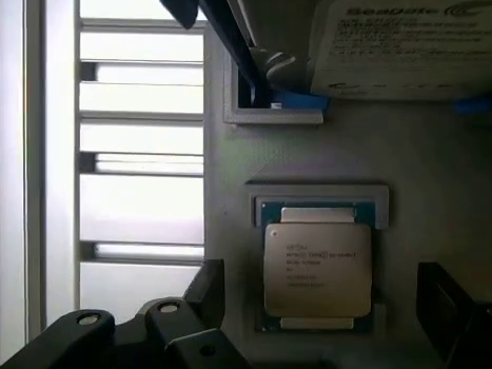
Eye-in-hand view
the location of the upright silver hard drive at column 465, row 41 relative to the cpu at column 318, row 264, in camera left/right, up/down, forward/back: 2.0 cm to the right, 6.4 cm up and 8.6 cm back
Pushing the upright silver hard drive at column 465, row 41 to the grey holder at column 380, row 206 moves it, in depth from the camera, farther
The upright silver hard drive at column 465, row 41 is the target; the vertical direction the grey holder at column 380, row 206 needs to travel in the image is up.
